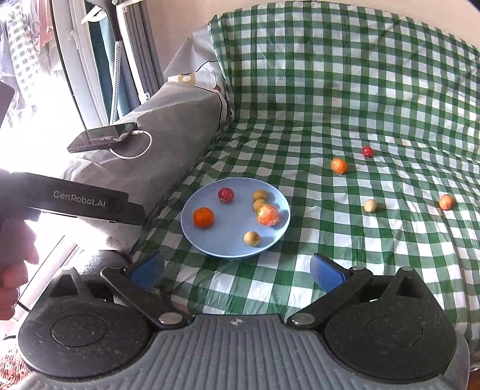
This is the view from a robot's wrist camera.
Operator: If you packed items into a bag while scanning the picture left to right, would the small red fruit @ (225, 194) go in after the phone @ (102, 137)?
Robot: yes
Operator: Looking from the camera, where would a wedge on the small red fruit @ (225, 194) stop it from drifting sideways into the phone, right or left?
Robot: left
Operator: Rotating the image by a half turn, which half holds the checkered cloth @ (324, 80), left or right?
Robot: left
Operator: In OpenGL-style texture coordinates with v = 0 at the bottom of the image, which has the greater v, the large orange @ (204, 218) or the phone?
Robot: the phone
